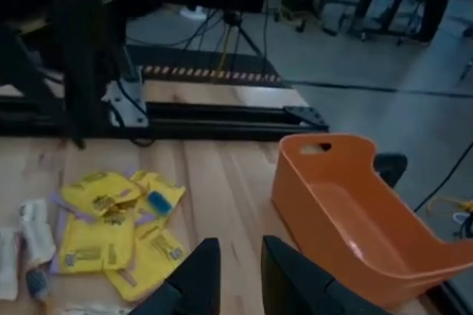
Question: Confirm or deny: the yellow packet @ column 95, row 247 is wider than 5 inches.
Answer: no

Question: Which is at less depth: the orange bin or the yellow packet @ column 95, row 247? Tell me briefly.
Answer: The nearer one is the yellow packet.

